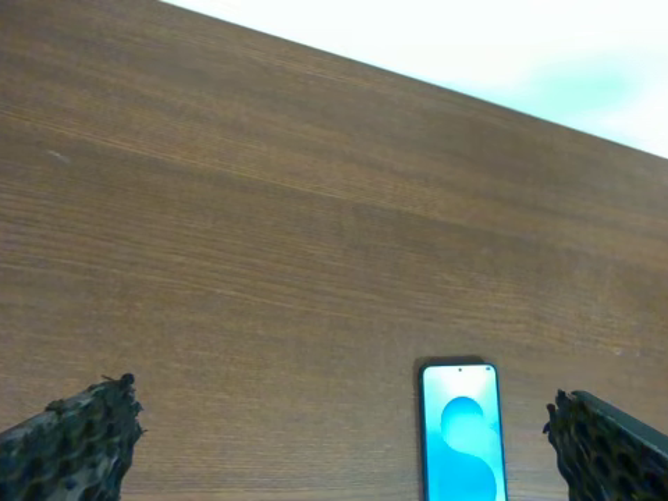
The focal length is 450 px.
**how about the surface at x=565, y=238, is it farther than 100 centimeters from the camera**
No

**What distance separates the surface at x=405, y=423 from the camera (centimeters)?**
38.3 centimeters.

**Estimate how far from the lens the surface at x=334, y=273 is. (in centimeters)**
I'd estimate 39.9 centimeters.

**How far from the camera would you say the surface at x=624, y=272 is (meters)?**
Around 0.492 meters.

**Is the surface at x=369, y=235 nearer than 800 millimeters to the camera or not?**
Yes

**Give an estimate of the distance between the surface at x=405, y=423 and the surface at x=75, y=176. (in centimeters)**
The distance is about 33.5 centimeters.

